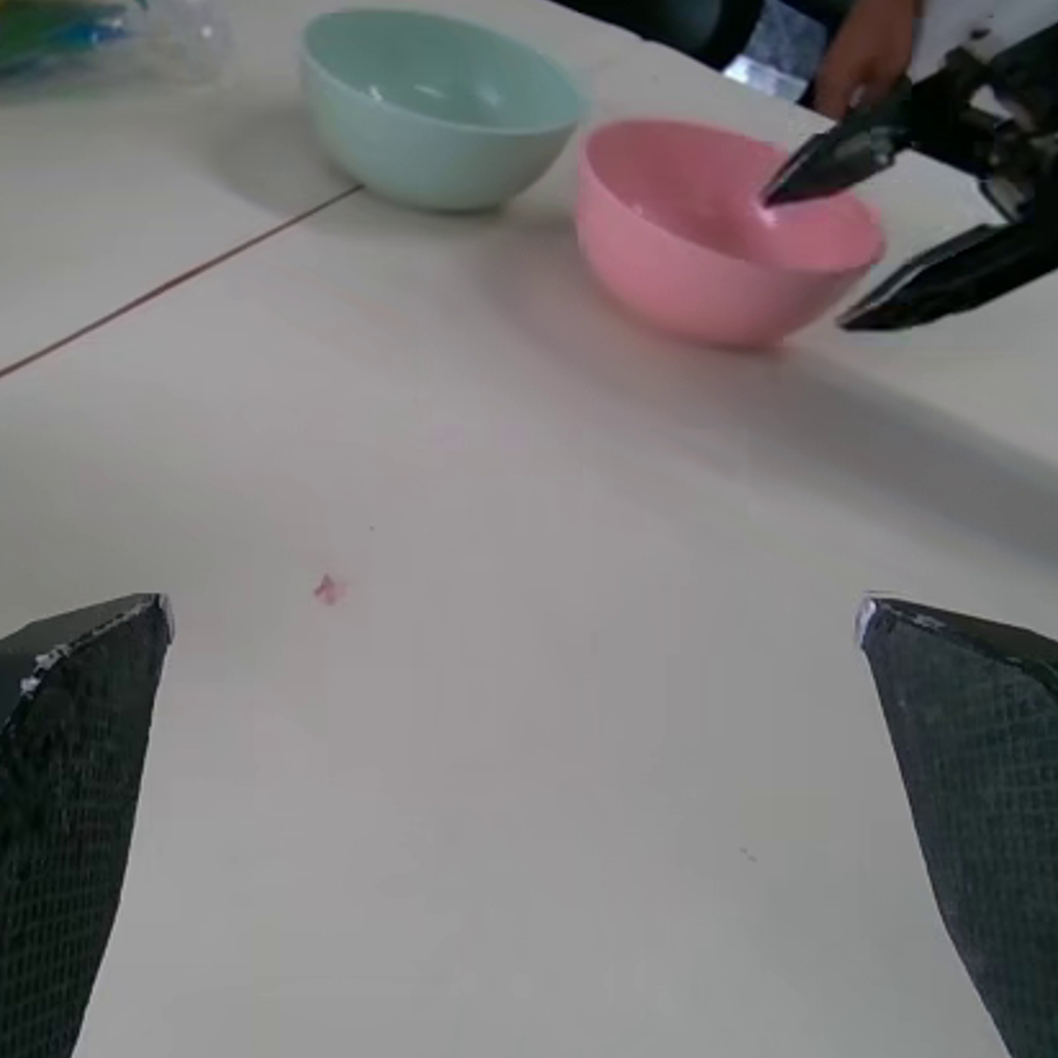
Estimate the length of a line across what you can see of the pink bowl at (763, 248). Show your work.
Actual size ≈ 11.1 cm
Edge pixels: (576, 201), (865, 274)
Apparent size = √((865 - 576)² + (274 - 201)²) = 298 px
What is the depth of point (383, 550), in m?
0.287
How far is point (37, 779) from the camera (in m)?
0.070
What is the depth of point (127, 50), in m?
0.450
